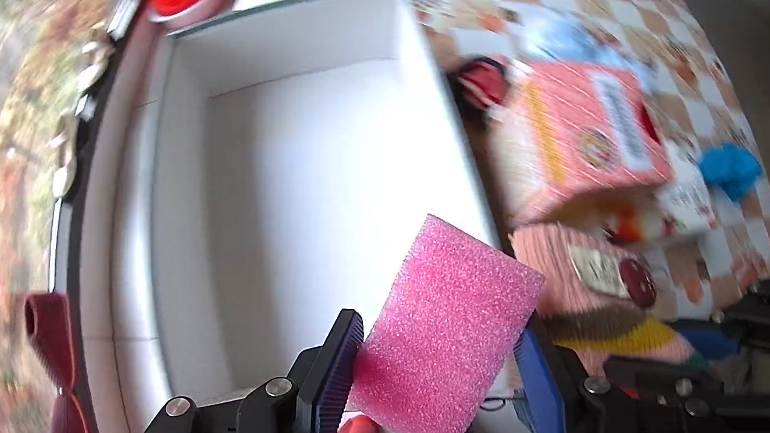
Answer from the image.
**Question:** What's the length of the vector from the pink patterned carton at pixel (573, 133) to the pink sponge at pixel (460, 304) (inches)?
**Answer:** ~4.3 inches

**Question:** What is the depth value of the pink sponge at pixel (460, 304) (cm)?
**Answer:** 10.3 centimeters from the camera.

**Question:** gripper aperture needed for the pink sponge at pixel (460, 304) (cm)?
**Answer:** Probably around 4.0 centimeters.

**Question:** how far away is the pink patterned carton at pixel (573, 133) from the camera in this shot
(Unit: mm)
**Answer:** Around 164 millimeters.

